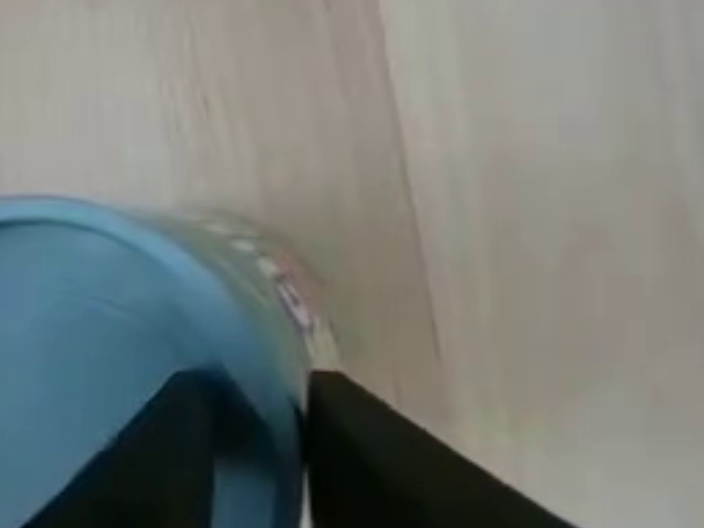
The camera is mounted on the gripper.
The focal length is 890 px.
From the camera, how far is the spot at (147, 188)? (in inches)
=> 7.2 in
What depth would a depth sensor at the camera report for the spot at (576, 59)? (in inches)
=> 7.0 in
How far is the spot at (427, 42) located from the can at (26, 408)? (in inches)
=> 4.3 in
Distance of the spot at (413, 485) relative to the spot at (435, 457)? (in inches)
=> 0.3 in
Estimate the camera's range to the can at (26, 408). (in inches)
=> 4.2 in
